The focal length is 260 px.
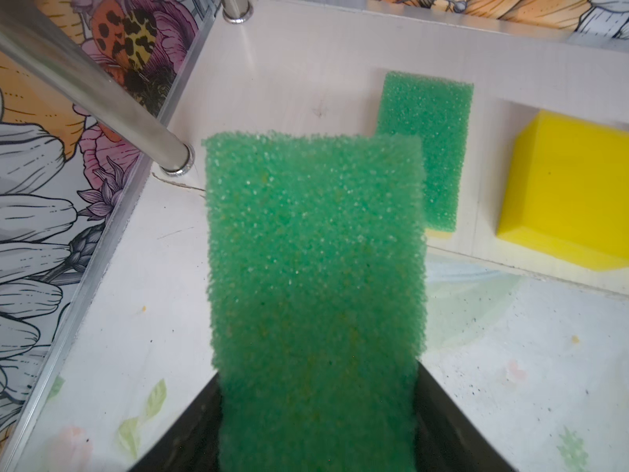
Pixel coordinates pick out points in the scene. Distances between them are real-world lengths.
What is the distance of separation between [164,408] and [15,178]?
238 millimetres

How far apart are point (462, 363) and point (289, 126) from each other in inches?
9.66

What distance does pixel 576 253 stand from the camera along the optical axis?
0.545 ft

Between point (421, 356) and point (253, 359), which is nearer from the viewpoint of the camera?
point (253, 359)

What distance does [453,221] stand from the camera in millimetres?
175

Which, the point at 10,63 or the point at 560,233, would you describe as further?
the point at 10,63

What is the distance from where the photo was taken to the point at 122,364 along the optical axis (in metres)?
0.261

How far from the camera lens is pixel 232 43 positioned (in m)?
0.255

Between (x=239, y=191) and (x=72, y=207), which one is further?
(x=72, y=207)

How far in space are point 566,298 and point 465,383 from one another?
0.119 metres

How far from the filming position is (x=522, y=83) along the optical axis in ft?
0.711

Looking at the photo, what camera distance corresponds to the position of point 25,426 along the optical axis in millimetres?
259

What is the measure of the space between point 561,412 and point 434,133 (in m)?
0.239

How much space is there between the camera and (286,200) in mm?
74

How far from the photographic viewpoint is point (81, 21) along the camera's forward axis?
26.3cm

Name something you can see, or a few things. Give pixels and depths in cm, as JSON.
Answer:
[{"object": "green-topped sponge", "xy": [315, 253], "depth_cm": 7.4}]

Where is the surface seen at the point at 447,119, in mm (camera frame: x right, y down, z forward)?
(99, -81, 192)

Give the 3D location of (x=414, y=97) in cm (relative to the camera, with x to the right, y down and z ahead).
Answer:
(7.7, -10.0, 19.9)
